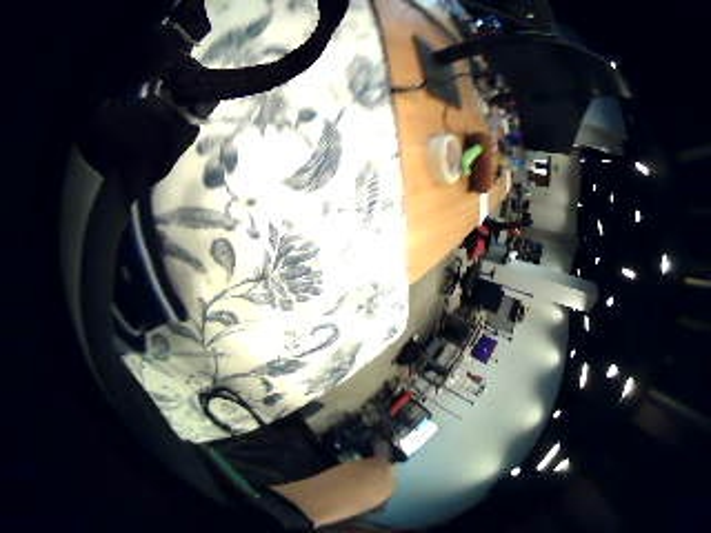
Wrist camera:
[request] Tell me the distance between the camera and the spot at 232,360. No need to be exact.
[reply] approximately 187 mm
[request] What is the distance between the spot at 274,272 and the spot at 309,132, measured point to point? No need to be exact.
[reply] approximately 199 mm
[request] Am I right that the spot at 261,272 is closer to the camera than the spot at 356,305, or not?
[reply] yes
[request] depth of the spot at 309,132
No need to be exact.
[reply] approximately 208 mm
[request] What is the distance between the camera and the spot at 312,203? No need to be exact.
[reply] approximately 230 mm
